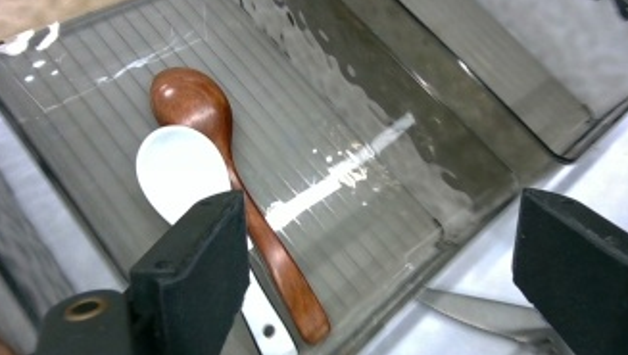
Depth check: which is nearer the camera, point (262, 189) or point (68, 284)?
Point (68, 284).
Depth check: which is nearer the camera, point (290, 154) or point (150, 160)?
Point (150, 160).
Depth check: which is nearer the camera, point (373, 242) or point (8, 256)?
Point (8, 256).
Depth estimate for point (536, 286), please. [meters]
0.088 m.
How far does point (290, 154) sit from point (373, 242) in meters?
0.073 m.
